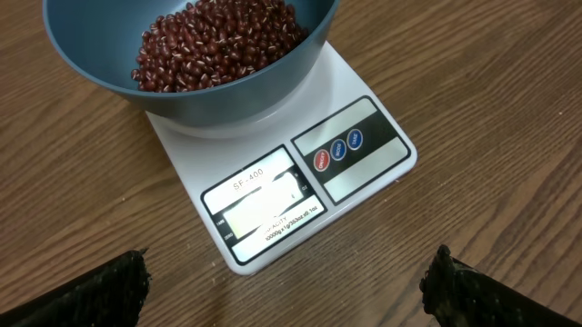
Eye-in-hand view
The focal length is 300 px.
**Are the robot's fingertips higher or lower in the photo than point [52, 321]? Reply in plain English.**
In the photo, the robot's fingertips appear higher than point [52, 321].

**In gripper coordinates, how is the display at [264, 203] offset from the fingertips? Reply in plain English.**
Using the gripper's own axes, the move from the fingertips to the display at [264, 203] is 1.8 centimetres to the left, 3.8 centimetres down and 9.6 centimetres forward.

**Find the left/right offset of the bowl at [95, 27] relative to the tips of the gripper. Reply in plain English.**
12.5 centimetres to the left to line up with the bowl at [95, 27].

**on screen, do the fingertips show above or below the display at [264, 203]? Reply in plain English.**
The fingertips appear below the display at [264, 203] in the frame.

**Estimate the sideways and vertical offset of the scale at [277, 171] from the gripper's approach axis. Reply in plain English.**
In the tool frame, pointing the fingers straight at the scale at [277, 171] calls for a shift of 0.9 centimetres to the left and 2.2 centimetres down.

